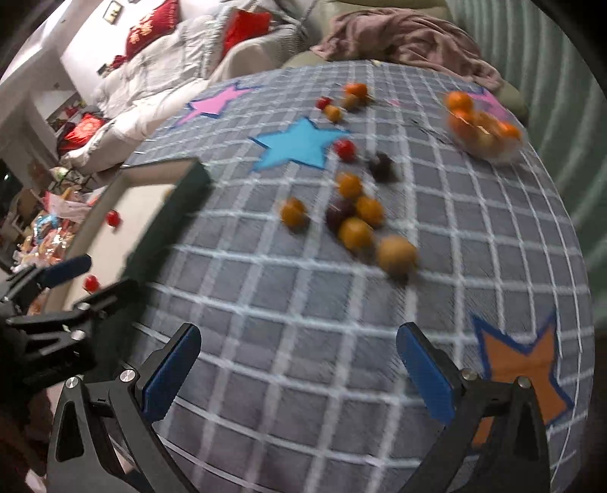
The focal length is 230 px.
Camera-to-pixel x=130, y=126 range? Round it.
Pixel x=130, y=126 sits 107 centimeters from the camera.
Which is more close to camera, pixel x=451, y=273 or the blue star @ x=299, y=146?
Between pixel x=451, y=273 and the blue star @ x=299, y=146, the one more in the foreground is pixel x=451, y=273.
In this picture, how far from the camera is pixel x=435, y=437? Round it.
The z-distance from the camera to pixel x=435, y=437 is 9 centimeters.
